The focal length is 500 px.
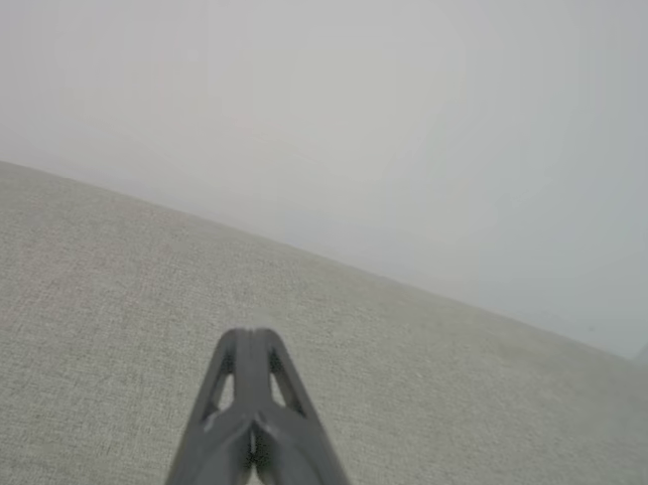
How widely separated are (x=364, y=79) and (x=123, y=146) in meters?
0.27

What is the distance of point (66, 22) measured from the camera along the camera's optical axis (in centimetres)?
44.6

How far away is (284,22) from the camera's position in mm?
490

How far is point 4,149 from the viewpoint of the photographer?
491 mm

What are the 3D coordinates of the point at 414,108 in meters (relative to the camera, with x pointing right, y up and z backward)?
(0.094, 0.145, -0.556)

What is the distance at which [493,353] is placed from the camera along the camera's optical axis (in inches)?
14.84

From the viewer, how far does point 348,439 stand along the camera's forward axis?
25.6 cm

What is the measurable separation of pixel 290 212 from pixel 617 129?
37.9cm

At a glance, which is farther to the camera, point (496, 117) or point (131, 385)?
point (496, 117)

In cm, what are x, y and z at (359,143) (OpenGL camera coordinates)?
(3.6, 11.1, -56.4)

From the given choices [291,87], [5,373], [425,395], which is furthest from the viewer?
[291,87]

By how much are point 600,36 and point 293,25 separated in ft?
1.03

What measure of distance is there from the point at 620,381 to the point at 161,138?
480mm

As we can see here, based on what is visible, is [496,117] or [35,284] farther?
[496,117]

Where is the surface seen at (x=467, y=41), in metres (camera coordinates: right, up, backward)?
(0.141, 0.203, -0.529)

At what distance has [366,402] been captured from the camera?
283 millimetres

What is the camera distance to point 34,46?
1.476 ft

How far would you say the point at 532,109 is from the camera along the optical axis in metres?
0.58

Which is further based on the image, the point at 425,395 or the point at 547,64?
the point at 547,64

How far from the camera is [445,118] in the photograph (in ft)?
1.86

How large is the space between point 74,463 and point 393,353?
209mm

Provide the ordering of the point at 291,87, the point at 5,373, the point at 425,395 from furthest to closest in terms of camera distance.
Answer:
the point at 291,87, the point at 425,395, the point at 5,373

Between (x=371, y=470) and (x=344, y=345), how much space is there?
0.299 feet
